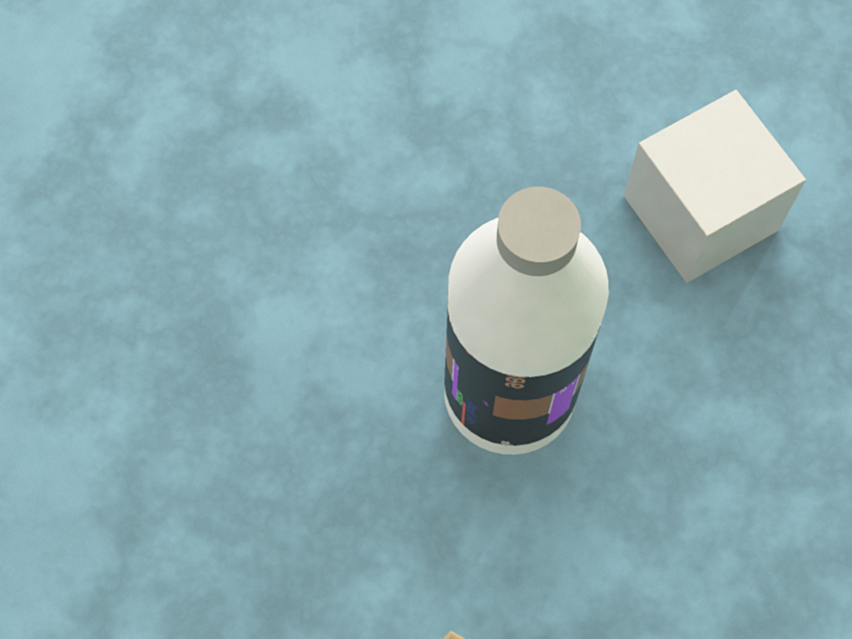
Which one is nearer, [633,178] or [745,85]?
[633,178]

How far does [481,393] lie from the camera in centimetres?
61.4

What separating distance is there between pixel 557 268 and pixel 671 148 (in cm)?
18.2

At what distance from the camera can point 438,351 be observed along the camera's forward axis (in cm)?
70.2

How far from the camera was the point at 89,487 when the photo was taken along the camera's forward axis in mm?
677

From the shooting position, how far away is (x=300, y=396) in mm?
694

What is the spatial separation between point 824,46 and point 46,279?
42.3 cm

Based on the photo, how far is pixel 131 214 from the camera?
2.391ft

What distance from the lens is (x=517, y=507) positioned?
0.67 metres

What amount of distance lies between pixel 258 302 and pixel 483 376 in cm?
16.3

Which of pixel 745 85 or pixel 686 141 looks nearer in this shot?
pixel 686 141

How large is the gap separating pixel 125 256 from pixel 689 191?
279 millimetres

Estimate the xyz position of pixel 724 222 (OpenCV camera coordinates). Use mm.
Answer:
(138, -45, 665)

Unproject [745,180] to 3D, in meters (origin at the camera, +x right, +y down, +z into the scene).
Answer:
(0.149, -0.065, 0.673)

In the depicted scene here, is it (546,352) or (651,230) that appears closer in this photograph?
(546,352)

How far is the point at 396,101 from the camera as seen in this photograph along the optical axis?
753 mm

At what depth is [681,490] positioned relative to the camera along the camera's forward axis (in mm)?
677
